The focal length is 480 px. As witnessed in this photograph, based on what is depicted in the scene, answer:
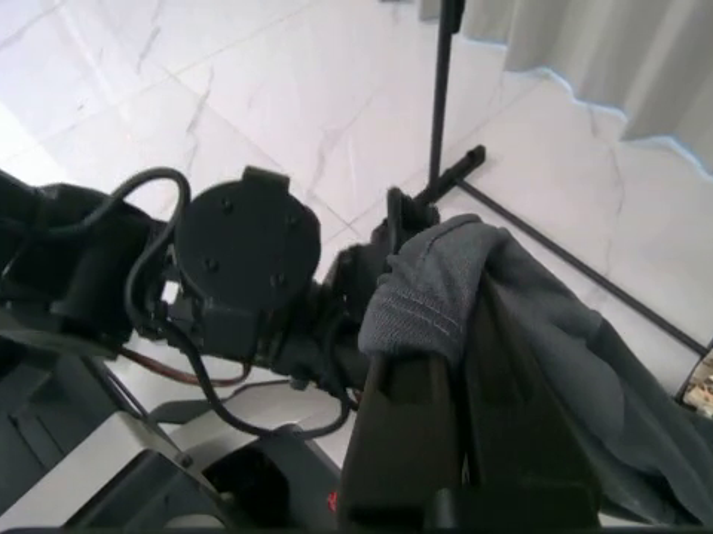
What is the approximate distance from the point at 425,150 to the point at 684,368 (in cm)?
80.5

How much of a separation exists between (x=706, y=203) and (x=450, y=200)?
2.158 feet

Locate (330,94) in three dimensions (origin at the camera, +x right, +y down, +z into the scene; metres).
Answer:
(-0.074, -0.512, 1.427)

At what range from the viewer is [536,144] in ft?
4.214

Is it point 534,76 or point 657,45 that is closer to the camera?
point 657,45

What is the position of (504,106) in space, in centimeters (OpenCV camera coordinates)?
(43.3, -47.2, 137.0)

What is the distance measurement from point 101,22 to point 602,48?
1.573m

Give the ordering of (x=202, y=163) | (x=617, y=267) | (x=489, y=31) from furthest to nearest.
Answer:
(x=489, y=31), (x=202, y=163), (x=617, y=267)

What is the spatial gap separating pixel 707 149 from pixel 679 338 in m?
0.556

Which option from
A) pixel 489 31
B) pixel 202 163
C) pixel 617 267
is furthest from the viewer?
pixel 489 31

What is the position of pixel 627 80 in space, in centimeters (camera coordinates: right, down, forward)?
(73.8, -50.9, 124.1)

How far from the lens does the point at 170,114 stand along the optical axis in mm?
1406

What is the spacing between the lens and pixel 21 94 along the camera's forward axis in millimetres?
1478

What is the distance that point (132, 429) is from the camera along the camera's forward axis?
471mm

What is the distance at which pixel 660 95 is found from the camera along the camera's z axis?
115.4cm

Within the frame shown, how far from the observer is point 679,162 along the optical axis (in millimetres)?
1221

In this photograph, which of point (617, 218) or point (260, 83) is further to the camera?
point (260, 83)

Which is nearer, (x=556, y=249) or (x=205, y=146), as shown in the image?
(x=556, y=249)

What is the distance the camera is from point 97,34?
1.617 metres

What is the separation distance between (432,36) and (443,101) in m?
0.734

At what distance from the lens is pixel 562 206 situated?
3.850ft

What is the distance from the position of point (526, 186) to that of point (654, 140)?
1.346ft

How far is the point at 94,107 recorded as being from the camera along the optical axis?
56.41 inches
